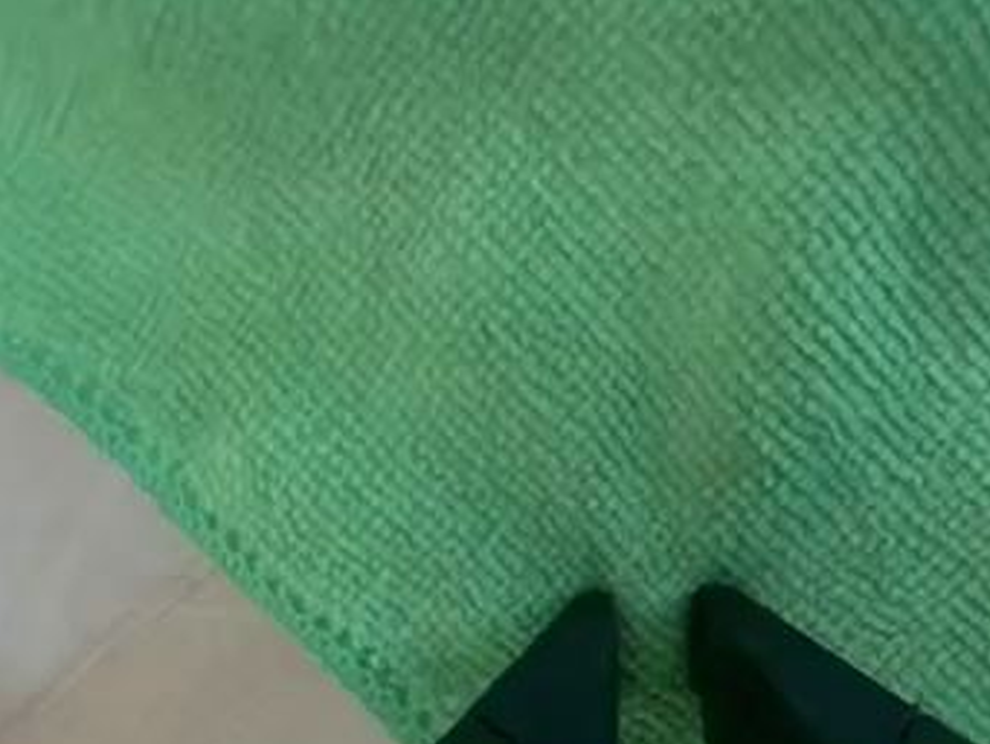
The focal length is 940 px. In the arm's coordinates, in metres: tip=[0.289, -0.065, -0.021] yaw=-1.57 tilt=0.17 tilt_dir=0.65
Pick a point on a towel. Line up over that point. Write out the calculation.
Towel: at (884, 283)
Going straight down, the gripper lands at: (647, 644)
Offset right in the picture ≈ 0.023 m
Offset up in the picture ≈ 0.042 m
Picture right, in the arm's axes = (cos(yaw), sin(yaw)) = (cos(-1.57), sin(-1.57)) = (0.001, -1.000)
Picture up, in the arm's axes = (-sin(yaw), cos(yaw)) = (1.000, 0.001)
Move = offset right × picture right + offset up × picture up = 0.023 × (0.001, -1.000) + 0.042 × (1.000, 0.001) = (0.042, -0.023) m
New position = tip + move = (0.289, -0.065) + (0.042, -0.023) = (0.331, -0.088) m
Length of the move = √(0.042² + (-0.023)²) = 0.048 m
Lined up before moving (within 0.02 m)? 0.048 ≥ 0.02, so no
